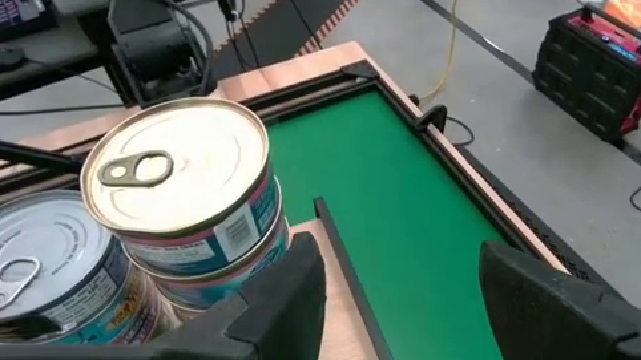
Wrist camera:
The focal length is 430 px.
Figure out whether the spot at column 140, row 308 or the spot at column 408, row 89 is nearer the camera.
the spot at column 140, row 308

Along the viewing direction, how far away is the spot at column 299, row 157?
about 0.77m

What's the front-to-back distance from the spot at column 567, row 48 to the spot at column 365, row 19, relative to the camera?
about 0.88m

